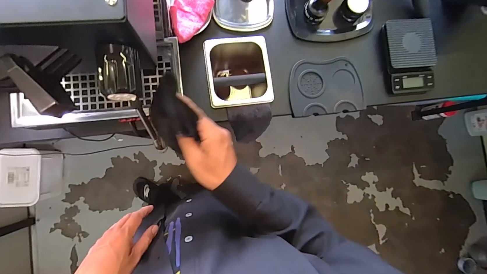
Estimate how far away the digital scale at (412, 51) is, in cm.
61.4
